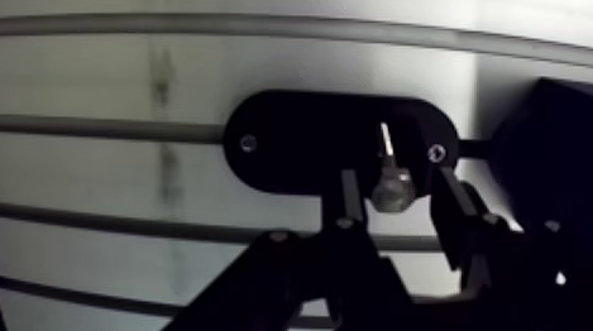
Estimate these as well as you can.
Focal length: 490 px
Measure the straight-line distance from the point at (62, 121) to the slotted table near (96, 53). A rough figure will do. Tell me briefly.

Around 4 cm.

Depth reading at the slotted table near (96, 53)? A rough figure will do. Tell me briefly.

Around 21 cm.

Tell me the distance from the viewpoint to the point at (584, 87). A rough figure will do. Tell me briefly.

Depth: 18 cm.

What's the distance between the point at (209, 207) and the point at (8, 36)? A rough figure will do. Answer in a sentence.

I'd say 14 cm.

